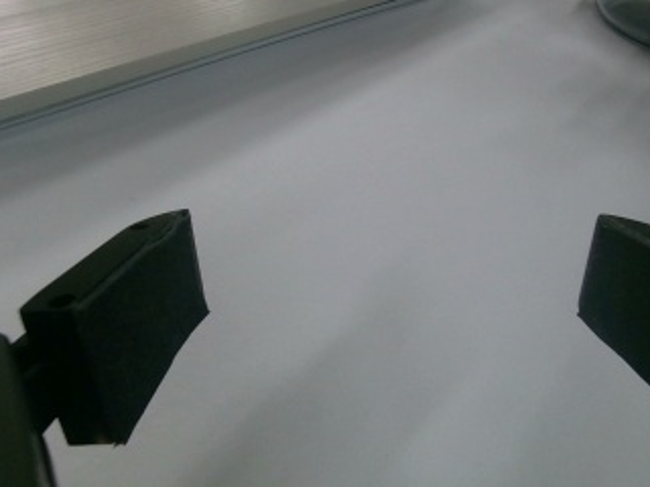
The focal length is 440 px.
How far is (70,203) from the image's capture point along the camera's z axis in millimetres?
191

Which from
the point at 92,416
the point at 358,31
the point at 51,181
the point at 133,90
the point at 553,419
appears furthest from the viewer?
the point at 358,31

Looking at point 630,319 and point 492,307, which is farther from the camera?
point 492,307

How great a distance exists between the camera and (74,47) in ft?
0.769

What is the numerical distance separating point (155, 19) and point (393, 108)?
145 millimetres

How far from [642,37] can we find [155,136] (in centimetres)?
39.5

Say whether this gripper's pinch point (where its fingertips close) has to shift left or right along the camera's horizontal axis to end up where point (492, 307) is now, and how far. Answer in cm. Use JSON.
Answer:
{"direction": "right", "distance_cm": 5.1}

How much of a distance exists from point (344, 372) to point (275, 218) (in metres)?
0.076

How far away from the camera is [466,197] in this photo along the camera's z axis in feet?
0.716

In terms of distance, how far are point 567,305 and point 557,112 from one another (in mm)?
155

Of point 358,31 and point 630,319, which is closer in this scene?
point 630,319

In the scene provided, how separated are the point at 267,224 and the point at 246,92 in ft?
0.319

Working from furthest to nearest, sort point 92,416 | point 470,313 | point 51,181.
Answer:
point 51,181
point 470,313
point 92,416

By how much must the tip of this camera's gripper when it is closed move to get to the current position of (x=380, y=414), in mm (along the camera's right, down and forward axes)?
(0, 51, 36)

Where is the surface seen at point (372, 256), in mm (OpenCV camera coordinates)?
(21, 6, 189)

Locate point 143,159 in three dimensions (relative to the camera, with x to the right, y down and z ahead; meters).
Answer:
(-0.083, -0.039, 0.211)

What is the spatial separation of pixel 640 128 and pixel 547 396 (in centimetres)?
22.3

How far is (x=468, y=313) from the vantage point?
17.6cm

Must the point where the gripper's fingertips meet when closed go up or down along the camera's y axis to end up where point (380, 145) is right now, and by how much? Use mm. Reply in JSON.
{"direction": "up", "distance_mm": 61}

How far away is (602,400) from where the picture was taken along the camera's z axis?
15.8 cm

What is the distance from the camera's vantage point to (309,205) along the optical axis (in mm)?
204

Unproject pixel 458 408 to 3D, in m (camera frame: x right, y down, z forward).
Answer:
(0.047, 0.058, 0.152)

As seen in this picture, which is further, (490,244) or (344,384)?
(490,244)

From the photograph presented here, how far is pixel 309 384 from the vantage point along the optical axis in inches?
6.00

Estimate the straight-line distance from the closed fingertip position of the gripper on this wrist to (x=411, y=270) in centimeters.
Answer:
7.7

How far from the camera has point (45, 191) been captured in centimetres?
19.3

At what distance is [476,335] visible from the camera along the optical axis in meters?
0.171
